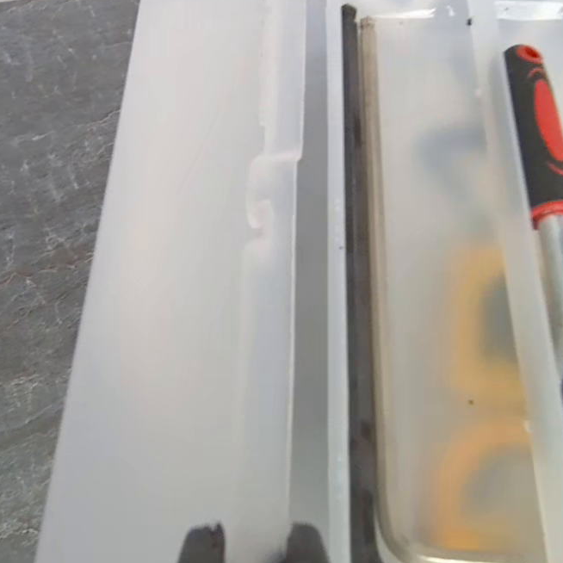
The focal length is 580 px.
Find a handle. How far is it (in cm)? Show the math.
Position in the image: (549, 176)
Edges: (527, 45), (556, 215)
Size in the image = sqrt((556 - 527)^2 + (215 - 45)^2) = 172 px
True size: about 5.0 cm
Distance from the camera = focal length * true size / size in the image = 580 * 5.0 / 172 = 16.9 cm
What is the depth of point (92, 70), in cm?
40.9
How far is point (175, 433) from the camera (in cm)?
13.0
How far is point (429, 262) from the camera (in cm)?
17.1
